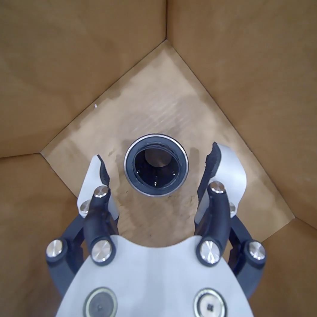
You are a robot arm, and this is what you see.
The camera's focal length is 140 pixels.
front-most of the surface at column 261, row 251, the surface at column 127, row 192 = the surface at column 261, row 251
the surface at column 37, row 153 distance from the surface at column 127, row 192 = 0.127 m
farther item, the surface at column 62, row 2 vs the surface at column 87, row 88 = the surface at column 87, row 88
